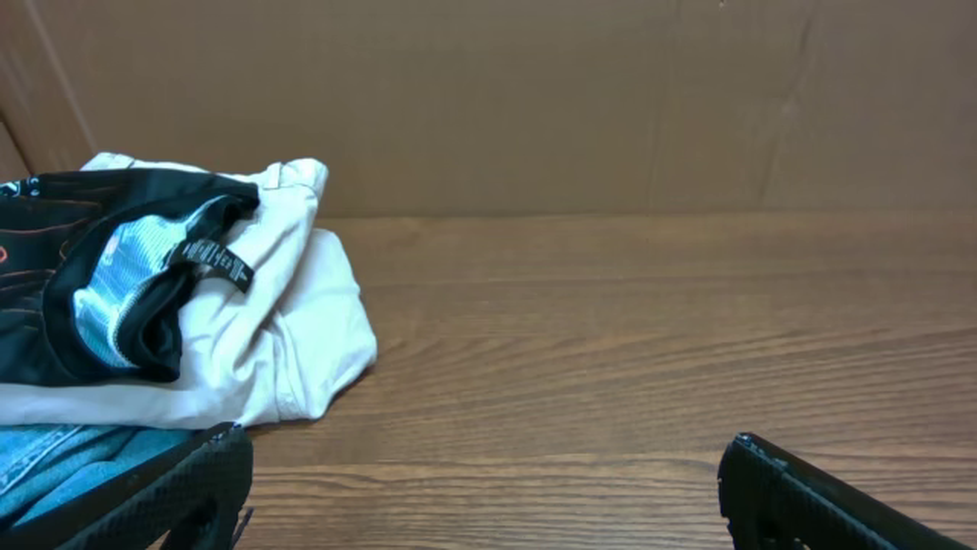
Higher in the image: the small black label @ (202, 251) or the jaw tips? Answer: the small black label @ (202, 251)
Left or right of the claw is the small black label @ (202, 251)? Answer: left
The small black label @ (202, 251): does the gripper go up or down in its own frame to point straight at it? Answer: down
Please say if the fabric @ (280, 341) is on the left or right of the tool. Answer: left
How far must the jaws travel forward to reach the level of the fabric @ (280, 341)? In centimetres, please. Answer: 21.5cm
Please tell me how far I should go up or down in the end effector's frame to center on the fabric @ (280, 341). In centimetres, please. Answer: down 11.8cm
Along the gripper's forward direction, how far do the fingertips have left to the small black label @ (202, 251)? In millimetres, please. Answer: 217mm
